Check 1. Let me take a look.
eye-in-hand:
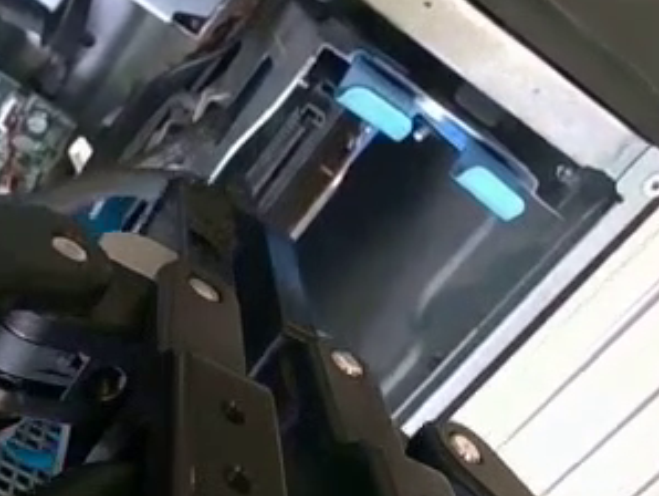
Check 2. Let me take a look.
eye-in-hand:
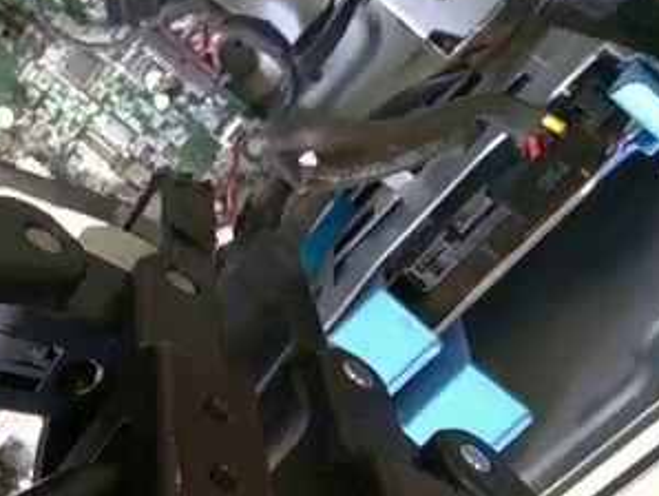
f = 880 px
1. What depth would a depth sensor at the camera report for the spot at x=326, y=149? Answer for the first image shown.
197mm
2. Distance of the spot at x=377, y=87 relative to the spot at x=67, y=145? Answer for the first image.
173mm
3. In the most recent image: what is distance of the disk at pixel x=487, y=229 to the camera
217mm
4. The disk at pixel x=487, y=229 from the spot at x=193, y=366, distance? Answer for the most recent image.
135mm
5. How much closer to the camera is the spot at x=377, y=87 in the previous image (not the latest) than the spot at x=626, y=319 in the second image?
75mm
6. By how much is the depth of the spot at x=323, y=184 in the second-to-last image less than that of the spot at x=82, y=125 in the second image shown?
142mm
